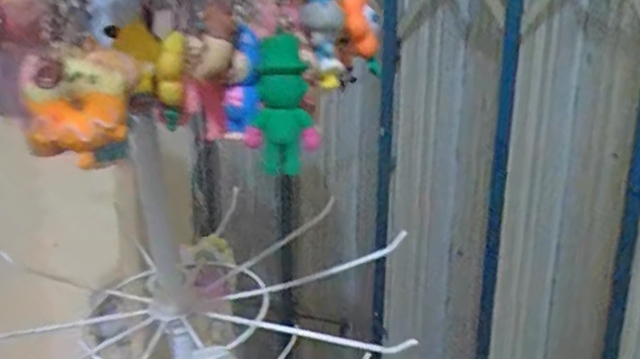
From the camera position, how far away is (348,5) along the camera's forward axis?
30.1cm

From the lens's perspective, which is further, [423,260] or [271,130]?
[423,260]

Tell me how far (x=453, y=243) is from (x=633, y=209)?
269 millimetres

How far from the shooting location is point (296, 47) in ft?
0.831

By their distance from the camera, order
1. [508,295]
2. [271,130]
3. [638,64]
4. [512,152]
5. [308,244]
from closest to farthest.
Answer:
[271,130] → [638,64] → [512,152] → [508,295] → [308,244]

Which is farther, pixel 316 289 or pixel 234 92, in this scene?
pixel 316 289

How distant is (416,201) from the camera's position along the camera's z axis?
0.850 metres

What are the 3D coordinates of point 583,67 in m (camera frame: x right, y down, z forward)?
(0.358, -0.152, 0.764)

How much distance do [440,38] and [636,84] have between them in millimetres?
258

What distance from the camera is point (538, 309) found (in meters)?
0.842

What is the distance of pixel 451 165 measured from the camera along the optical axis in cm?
86.5

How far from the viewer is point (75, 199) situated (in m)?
0.683

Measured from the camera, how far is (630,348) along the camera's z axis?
763mm

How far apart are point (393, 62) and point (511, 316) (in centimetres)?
41.7

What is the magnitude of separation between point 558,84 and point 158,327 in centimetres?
60.3

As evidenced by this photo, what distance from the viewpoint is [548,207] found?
0.803 meters

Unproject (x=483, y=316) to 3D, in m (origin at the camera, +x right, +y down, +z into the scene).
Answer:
(0.225, 0.190, 0.776)

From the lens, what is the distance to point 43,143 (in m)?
0.221

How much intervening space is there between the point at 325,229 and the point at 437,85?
30.1 centimetres

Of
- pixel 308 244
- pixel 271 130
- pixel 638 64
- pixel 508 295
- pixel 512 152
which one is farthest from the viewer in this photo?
pixel 308 244

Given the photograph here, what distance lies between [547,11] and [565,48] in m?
0.062

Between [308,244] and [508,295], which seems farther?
[308,244]

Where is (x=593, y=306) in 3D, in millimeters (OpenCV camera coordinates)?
(378, 176, 779)
